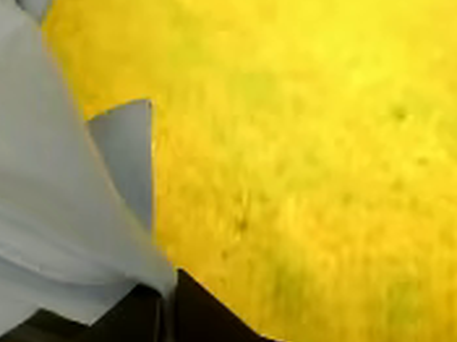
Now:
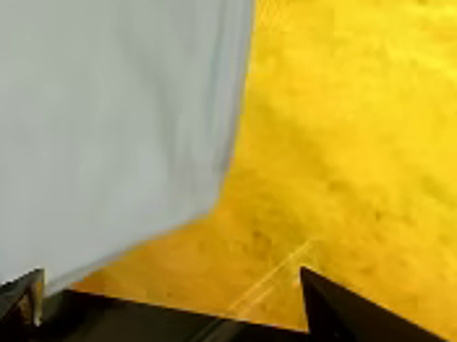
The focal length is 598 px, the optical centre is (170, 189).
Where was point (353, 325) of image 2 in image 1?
on the gripper
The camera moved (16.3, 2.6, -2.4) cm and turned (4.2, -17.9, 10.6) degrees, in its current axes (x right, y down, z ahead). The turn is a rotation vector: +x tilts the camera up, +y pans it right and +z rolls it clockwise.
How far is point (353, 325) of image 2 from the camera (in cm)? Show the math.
Same point in image 1: it moves with the camera, so can't triangulate
Depth by eye ≈ 15.0 cm
